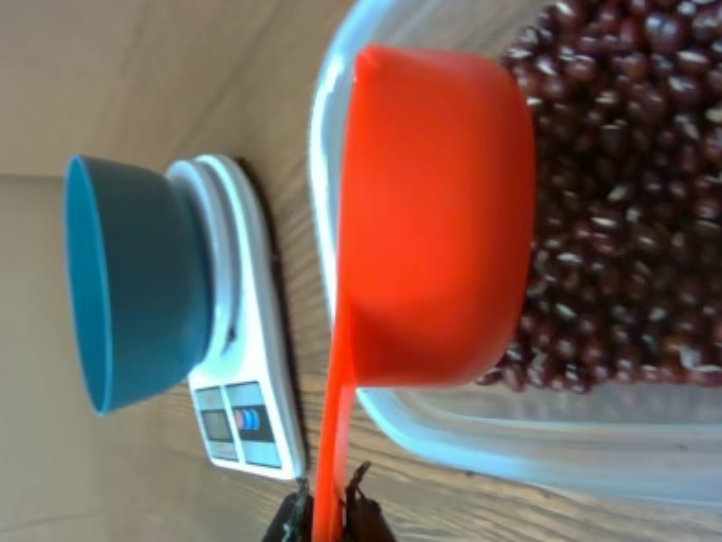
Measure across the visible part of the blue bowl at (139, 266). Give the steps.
Real size ≈ 13.8 cm
Edge pixels: (128, 165), (151, 396)
Size in pixels = sqrt((151 - 128)^2 + (396 - 165)^2) = 232 px
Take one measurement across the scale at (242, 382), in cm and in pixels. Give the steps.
Real size ≈ 21.2 cm
Edge pixels: (204, 155), (255, 472)
Size in pixels = sqrt((255 - 204)^2 + (472 - 155)^2) = 321 px
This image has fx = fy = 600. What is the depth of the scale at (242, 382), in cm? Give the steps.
Distance from the camera = focal length * real size / size in pixels = 600 * 21.2 / 321 = 39.6 cm
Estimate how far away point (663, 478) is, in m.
0.095
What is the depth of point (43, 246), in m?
1.074
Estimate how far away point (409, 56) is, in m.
0.097
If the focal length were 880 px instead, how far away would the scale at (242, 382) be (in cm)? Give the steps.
Distance from the camera = focal length * real size / size in pixels = 880 * 21.2 / 321 = 58.1 cm
